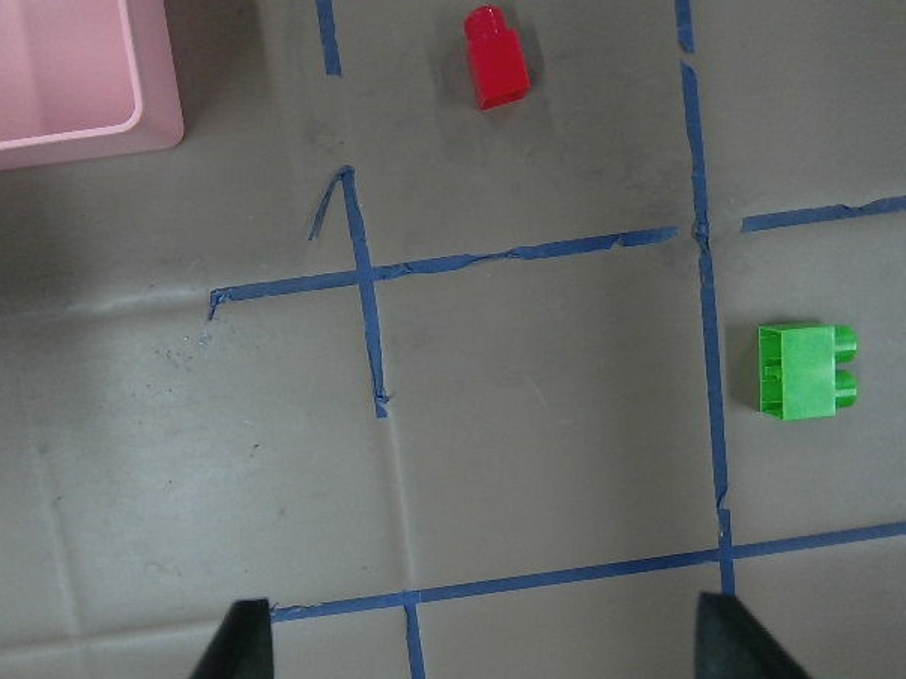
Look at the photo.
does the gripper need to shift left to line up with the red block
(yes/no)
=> no
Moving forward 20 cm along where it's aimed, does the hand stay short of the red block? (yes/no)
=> yes
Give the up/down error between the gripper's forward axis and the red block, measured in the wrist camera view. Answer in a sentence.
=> In the tool frame, the up-or-down offset from the tool line to the red block is 22.2 cm up.
